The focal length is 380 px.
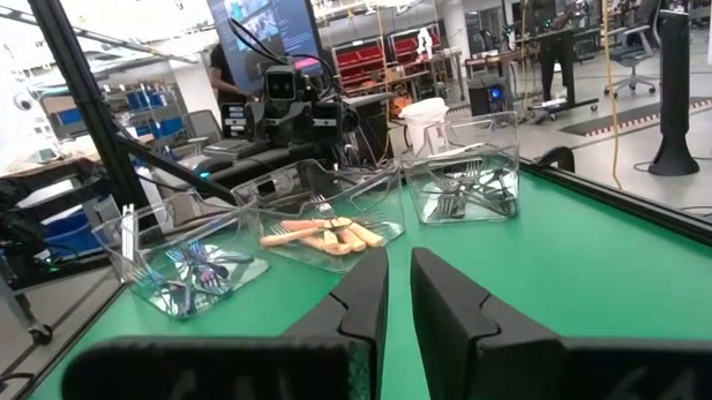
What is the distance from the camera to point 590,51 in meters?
4.50

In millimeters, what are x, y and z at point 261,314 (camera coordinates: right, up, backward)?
(-109, -132, -426)

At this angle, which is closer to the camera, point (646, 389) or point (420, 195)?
point (646, 389)

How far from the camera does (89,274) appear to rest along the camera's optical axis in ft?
2.56

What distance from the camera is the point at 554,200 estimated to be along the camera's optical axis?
1.744 feet

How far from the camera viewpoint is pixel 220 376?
0.03m

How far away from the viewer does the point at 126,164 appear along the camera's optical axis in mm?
683

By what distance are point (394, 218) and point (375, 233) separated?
0.124 feet

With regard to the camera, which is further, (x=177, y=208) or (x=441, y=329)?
(x=177, y=208)

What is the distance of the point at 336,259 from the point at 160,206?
0.43 m

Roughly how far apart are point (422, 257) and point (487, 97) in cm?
499.9

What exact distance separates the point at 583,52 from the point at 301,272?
5.29 m

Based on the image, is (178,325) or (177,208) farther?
(177,208)

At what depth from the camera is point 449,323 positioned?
0.07m

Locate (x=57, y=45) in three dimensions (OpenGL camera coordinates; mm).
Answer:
(-473, 245, -587)

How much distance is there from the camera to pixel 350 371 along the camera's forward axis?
0.04 metres

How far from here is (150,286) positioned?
55.1cm

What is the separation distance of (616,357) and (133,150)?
783 millimetres

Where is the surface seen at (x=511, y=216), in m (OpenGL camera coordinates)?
(0.219, -0.023, -0.515)

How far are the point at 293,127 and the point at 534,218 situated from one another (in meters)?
0.38

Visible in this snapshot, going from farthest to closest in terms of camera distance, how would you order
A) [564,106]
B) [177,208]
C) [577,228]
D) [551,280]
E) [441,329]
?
[564,106] → [177,208] → [577,228] → [551,280] → [441,329]

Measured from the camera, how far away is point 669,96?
2.48m

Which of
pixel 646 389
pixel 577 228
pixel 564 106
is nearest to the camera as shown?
pixel 646 389
